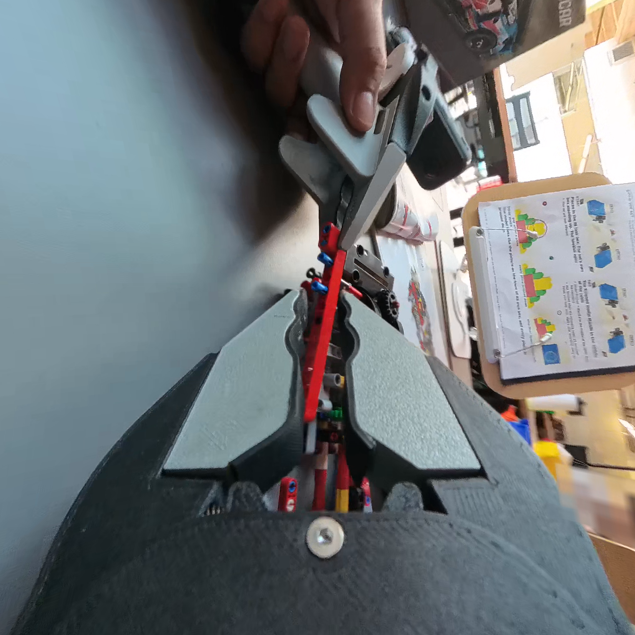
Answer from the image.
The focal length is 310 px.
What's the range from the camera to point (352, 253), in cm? approximately 18.0 cm
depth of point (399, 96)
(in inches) approximately 7.1 in
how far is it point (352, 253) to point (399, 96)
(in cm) approximately 9.4 cm
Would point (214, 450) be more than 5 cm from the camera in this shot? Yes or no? yes
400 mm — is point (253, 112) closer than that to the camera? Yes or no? yes
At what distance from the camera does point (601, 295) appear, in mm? approximately 470 mm
